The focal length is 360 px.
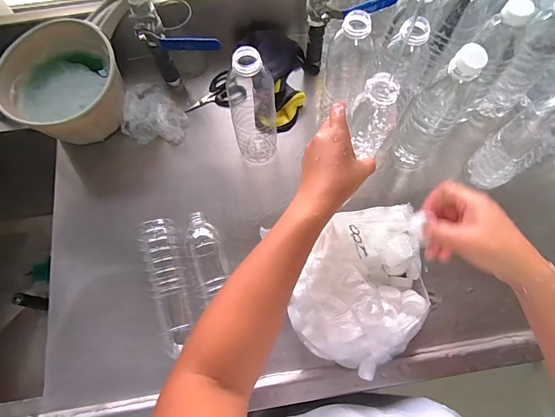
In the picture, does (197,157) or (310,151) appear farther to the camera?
(197,157)

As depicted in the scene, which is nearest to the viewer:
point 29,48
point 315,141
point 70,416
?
point 315,141

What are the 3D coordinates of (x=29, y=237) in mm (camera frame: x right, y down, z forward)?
(-653, 77, 954)

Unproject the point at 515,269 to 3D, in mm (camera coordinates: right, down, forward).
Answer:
(227, 58, 343)

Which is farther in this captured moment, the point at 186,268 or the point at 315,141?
the point at 186,268

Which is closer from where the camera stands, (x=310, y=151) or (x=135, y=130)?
(x=310, y=151)

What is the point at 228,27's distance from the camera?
660mm

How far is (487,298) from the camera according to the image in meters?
0.510

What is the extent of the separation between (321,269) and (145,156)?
1.166ft

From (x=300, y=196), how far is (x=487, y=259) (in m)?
0.199

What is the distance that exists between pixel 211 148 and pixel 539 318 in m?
0.498

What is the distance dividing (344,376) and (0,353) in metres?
0.879

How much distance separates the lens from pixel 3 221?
914 mm

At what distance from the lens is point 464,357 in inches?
18.73

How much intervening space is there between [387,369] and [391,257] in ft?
0.483

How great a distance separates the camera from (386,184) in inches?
22.28

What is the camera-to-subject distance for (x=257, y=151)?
0.590 metres

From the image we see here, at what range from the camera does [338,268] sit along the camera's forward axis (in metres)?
0.448

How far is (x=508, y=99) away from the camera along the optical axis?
0.586 metres

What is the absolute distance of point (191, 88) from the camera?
26.35 inches

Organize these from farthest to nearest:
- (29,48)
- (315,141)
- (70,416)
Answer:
1. (29,48)
2. (70,416)
3. (315,141)

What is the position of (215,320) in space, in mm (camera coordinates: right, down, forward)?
(-57, 103, 329)

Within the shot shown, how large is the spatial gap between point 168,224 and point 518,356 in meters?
0.512
